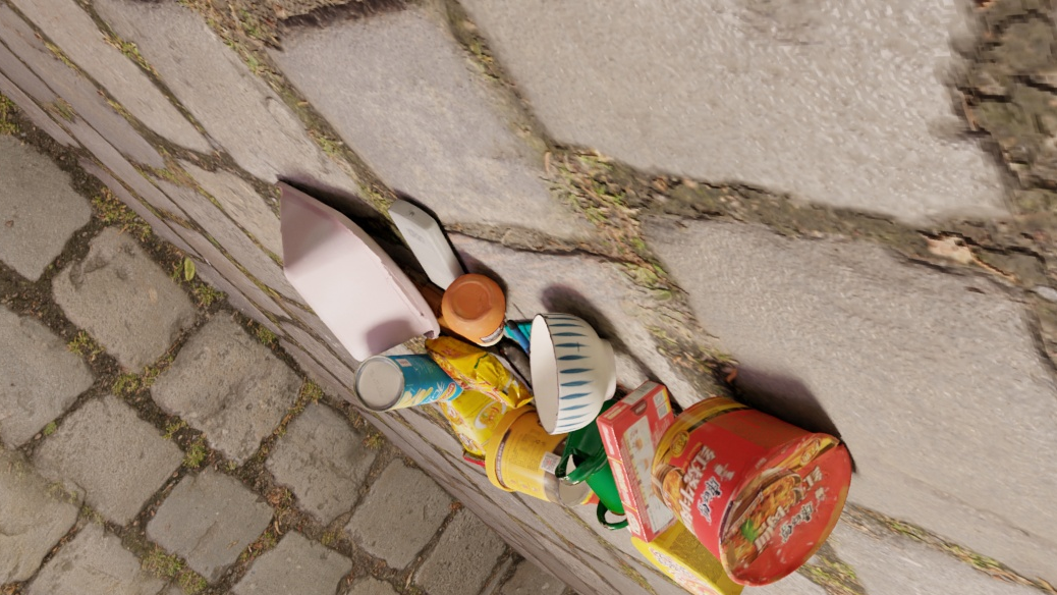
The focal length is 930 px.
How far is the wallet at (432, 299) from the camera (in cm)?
118.1
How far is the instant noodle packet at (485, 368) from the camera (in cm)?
118.0
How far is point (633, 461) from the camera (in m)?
0.92
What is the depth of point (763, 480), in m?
0.72
